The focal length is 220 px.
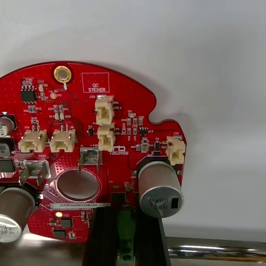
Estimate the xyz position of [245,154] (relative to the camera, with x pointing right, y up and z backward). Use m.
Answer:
(0.057, -0.010, -0.111)

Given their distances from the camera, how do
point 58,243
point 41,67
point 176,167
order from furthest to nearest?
point 58,243 > point 176,167 > point 41,67

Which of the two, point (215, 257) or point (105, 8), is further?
point (215, 257)

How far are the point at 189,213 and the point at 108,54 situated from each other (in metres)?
0.102

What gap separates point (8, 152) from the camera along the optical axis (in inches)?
3.40

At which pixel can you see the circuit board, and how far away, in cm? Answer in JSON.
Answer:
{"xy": [89, 144], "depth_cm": 8.7}

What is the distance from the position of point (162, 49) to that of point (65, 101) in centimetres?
4.2

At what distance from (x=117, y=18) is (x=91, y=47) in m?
0.014

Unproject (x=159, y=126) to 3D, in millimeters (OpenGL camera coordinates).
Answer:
(11, 3, -90)

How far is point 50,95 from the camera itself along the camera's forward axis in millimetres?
77

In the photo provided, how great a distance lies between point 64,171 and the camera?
0.093 m

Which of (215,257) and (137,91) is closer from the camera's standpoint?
(137,91)

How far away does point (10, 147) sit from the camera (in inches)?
3.38

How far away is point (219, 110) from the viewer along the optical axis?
0.319 feet

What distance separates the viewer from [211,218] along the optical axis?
13.6cm

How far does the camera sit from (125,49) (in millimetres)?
81

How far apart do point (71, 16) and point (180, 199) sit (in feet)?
0.267

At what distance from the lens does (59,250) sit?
0.439 ft
